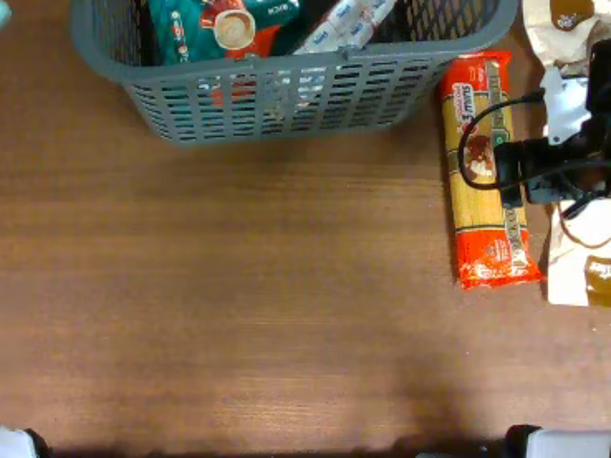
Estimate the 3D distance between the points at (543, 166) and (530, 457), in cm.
27.4
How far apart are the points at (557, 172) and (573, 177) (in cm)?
2.9
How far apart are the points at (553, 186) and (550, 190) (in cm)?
0.6
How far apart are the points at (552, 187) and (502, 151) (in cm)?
6.0
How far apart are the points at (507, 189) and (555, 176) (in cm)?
5.2
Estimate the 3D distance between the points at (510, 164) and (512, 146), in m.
0.019
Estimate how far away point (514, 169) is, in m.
0.772
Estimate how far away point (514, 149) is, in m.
0.775
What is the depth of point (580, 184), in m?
0.701
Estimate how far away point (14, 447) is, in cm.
65.4
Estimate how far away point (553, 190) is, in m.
0.748
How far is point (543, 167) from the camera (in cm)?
75.1
